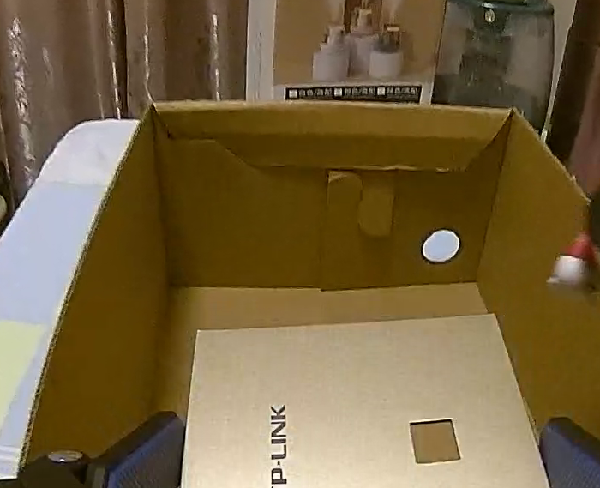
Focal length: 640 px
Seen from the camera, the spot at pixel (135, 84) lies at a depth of 138.9 cm.
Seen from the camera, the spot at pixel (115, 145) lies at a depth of 58.6 cm.
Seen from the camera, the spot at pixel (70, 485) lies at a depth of 8.8 cm.
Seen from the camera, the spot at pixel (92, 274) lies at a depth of 23.2 cm.
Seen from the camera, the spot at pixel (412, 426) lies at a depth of 32.2 cm.
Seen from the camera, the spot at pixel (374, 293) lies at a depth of 41.6 cm.
